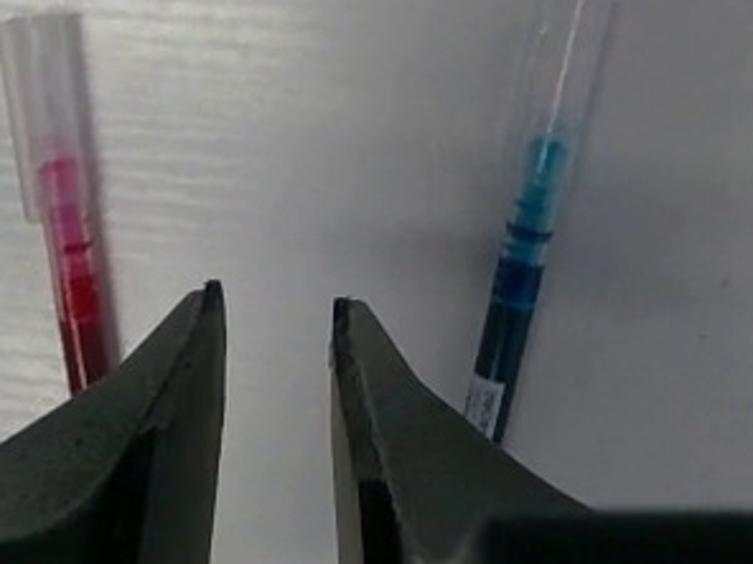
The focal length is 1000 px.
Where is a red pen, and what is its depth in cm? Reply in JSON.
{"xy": [44, 54], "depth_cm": 20.8}
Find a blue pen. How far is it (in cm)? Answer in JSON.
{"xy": [568, 47], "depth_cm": 20.4}
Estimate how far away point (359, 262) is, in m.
0.213
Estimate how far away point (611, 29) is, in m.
0.203
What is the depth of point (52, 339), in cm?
21.9
